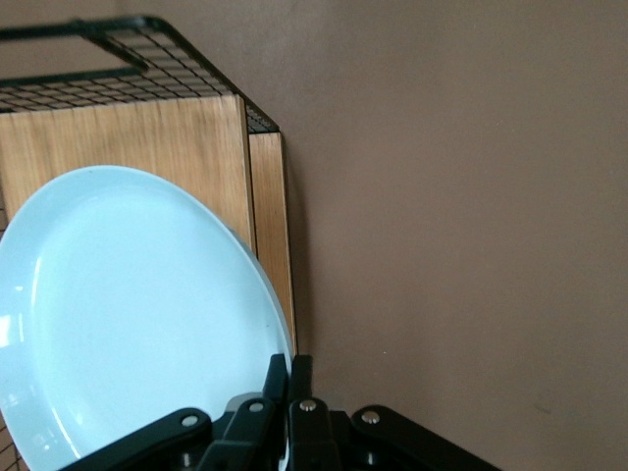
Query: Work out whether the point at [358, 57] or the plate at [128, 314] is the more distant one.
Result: The point at [358, 57]
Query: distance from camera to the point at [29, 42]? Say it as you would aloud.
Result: Thirty-seven centimetres
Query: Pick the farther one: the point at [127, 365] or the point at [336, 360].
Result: The point at [336, 360]
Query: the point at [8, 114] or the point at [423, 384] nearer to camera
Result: The point at [8, 114]
